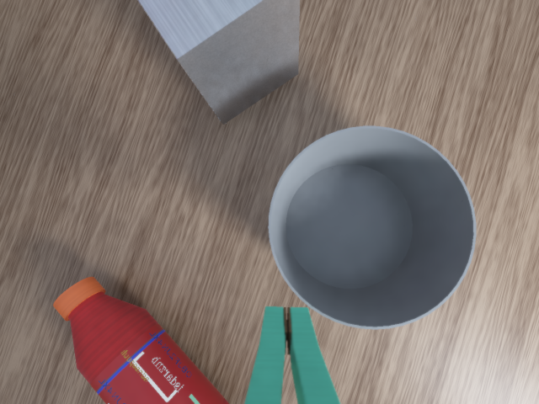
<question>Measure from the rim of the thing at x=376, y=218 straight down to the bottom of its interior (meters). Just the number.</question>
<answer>0.068</answer>
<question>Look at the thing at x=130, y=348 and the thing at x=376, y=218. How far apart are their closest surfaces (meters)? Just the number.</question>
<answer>0.096</answer>
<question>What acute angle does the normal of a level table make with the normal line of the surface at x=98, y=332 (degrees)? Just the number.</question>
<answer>33</answer>
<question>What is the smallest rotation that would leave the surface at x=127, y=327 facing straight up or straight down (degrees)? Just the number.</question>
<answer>54</answer>
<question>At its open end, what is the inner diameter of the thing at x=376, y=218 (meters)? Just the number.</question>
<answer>0.107</answer>
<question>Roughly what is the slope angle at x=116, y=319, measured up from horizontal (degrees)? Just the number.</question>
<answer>56</answer>
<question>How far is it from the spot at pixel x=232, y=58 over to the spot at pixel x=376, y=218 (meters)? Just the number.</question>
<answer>0.150</answer>
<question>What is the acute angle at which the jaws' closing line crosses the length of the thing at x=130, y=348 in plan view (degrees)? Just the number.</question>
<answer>44</answer>
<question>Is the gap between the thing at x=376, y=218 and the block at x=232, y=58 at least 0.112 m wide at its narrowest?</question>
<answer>no</answer>
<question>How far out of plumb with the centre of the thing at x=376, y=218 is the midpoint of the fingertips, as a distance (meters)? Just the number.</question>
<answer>0.062</answer>
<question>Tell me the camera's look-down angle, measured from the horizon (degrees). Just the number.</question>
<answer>83</answer>
